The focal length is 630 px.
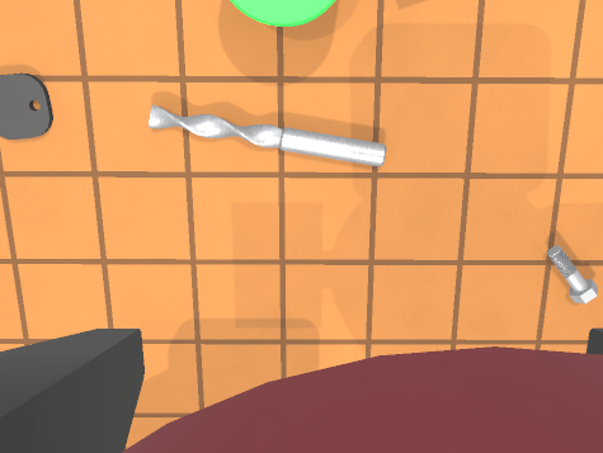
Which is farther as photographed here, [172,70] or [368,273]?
[368,273]

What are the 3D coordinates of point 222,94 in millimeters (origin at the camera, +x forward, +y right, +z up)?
(232, -29, 49)

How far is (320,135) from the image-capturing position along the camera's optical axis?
0.754 ft

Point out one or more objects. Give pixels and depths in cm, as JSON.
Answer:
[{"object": "key", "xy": [0, 108], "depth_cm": 23.1}, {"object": "bolt", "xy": [573, 277], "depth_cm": 24.4}]

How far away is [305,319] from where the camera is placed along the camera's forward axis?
0.259 m

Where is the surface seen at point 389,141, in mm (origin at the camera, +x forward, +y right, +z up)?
(236, 33, 32)

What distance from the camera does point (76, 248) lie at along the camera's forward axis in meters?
0.251

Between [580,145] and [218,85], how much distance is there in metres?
0.138

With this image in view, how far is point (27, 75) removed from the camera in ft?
0.746

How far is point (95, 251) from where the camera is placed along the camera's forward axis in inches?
9.89

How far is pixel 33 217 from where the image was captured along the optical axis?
247mm

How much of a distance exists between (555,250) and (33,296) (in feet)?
0.689

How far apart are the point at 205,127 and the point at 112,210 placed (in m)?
0.051

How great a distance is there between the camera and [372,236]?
24.8cm

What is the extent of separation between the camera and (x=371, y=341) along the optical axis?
262mm

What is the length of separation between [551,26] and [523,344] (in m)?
0.128
